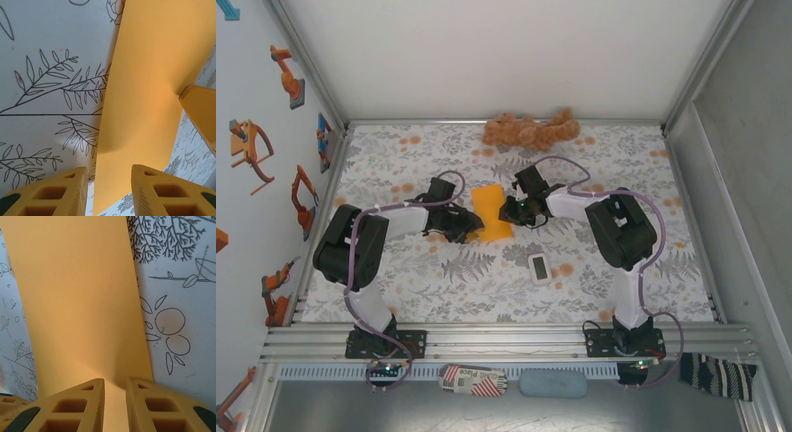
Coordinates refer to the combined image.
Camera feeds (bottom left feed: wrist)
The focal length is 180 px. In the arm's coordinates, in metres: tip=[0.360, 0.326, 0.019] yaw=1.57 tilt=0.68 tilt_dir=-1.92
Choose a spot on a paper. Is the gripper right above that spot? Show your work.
Paper: pixel (73, 302)
Going straight down, the gripper lands at: (119, 384)
Offset right in the picture: about -0.031 m
Offset up in the picture: about 0.040 m
Picture right, in the arm's axes = (cos(yaw), sin(yaw)) = (cos(1.57), sin(1.57)) = (0.001, 1.000)
Picture up, in the arm's axes = (-sin(yaw), cos(yaw)) = (-1.000, 0.001)
Move = offset right * picture right + offset up * picture up = -0.031 * (0.001, 1.000) + 0.040 * (-1.000, 0.001) = (-0.040, -0.031) m
New position = tip + move = (0.360, 0.326) + (-0.040, -0.031) = (0.320, 0.295) m
Distance to move = sqrt((-0.040)^2 + (-0.031)^2) = 0.051 m
Lined up (within 0.02 m)? 0.051 >= 0.02, so no
